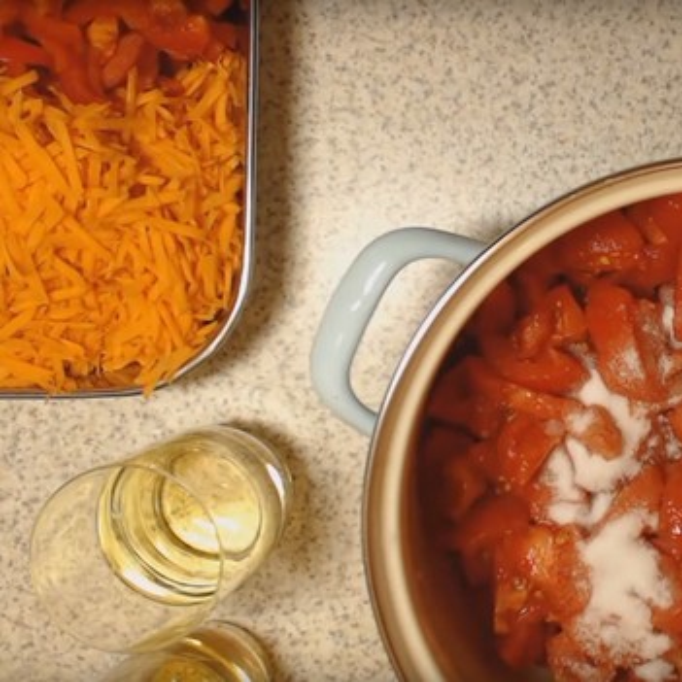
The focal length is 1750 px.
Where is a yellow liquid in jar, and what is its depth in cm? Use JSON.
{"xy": [195, 515], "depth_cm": 66.9}
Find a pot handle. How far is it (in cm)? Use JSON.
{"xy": [364, 307], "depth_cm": 59.3}
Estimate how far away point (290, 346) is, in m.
0.674
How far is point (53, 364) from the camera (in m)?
0.630
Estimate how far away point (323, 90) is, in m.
0.668
